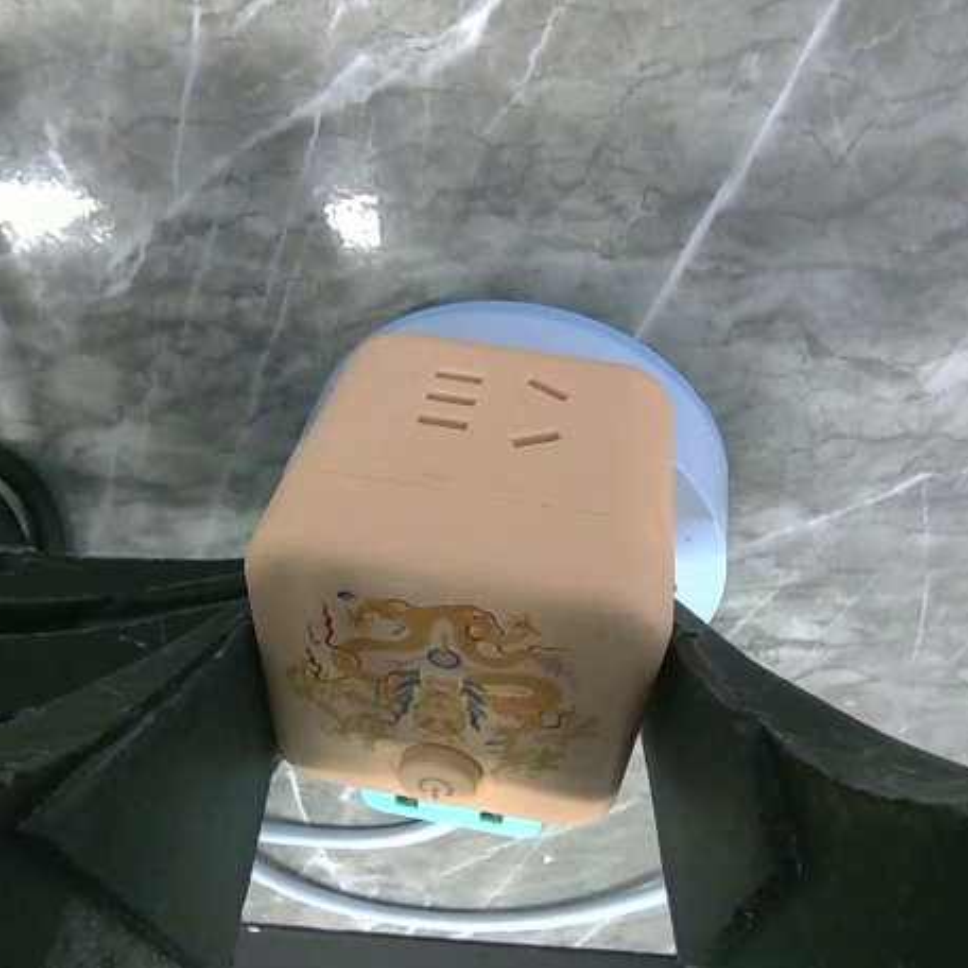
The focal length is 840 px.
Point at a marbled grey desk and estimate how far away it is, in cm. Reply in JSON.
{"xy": [896, 232], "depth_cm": 17.1}
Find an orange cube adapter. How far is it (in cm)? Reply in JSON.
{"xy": [463, 572], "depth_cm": 10.5}
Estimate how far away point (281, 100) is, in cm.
16.2
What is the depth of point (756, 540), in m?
0.223
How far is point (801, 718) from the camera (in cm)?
8.7
